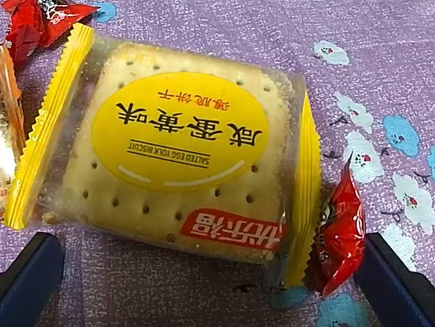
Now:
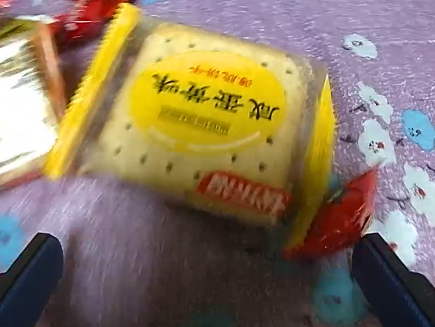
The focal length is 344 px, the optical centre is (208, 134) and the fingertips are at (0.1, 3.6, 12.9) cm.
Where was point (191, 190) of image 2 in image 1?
[174, 232]
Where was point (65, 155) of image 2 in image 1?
[25, 202]
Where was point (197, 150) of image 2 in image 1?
[176, 187]
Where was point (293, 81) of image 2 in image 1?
[273, 99]
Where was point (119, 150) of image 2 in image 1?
[86, 193]
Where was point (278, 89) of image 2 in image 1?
[258, 110]
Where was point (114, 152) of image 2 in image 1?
[81, 195]
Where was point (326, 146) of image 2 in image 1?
[313, 167]
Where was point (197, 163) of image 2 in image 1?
[177, 201]
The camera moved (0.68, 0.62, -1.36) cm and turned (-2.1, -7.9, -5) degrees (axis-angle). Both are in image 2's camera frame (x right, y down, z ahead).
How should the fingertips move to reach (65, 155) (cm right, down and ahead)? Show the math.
In image 1: (25, 202)
Lens distortion: too large to triangulate
Depth ≈ 12.2 cm
Right of the camera ≈ -5.4 cm
Down from the camera ≈ 0.8 cm
Offset = (right, down, depth) - fingertips = (-5.4, 0.8, 12.2) - (0.1, 3.6, 12.9) = (-5.5, -2.8, -0.7) cm
Is that point where the fingertips would close? no
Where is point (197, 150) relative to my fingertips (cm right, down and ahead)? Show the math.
In image 1: (176, 187)
Lens distortion: small
Without the rotation = (176, 187) rotated by (2.1, 7.9, 5) degrees = (220, 173)
Parallax in x = 220 - 197 = 23 px
Pixels from centre = 220 - 208 = 12 px
Depth = (focal length * move right - pixels from centre * move ahead) / parallax = (344 * 0.68 - 12 * (-1.36)) / 23 = (233.92 - (-16.32)) / 23 = 250.24 / 23 = 10.9 cm
Right of the camera = (x - centre x) * depth / focal length = (197 - 208) * 10.9 / 344 = -0.3 cm
Down from the camera = (y - centre y) * depth / focal length = (150 - 134) * 10.9 / 344 = 0.5 cm
Offset = (right, down, depth) - fingertips = (-0.3, 0.5, 10.9) - (0.1, 3.6, 12.9) = (-0.4, -3.1, -2.0) cm
Is that point where the fingertips would close? no
